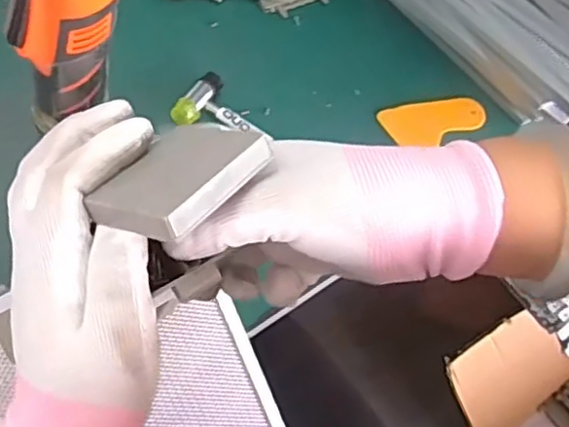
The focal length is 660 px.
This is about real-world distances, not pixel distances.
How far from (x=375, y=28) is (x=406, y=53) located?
4.3cm

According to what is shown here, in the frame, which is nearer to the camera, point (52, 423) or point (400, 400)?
point (52, 423)

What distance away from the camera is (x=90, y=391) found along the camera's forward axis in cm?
25.4

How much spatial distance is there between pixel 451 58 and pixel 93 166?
53.8cm

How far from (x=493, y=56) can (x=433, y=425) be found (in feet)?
2.729

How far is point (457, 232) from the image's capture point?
27.1cm

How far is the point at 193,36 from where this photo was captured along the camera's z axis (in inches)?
27.36

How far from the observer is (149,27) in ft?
2.281

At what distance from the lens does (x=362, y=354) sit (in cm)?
132.3

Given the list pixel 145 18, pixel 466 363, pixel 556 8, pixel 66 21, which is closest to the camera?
pixel 66 21

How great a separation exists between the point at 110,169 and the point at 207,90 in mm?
386

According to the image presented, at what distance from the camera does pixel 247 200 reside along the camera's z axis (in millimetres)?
260

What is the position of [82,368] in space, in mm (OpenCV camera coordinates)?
(-79, 60, 252)

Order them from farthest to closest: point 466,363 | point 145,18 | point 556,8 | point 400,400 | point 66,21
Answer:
1. point 400,400
2. point 466,363
3. point 145,18
4. point 556,8
5. point 66,21

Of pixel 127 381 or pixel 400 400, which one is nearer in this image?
pixel 127 381

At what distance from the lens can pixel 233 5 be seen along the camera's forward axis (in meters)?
0.718

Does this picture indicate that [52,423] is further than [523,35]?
No

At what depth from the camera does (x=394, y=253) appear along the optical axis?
0.889ft

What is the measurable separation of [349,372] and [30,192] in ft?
3.655

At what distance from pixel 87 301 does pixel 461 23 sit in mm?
534

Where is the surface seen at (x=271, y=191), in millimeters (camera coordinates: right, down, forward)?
(-6, -9, 263)

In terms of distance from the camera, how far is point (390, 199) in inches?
10.45

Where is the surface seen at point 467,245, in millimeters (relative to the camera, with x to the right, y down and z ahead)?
(72, 12, 277)
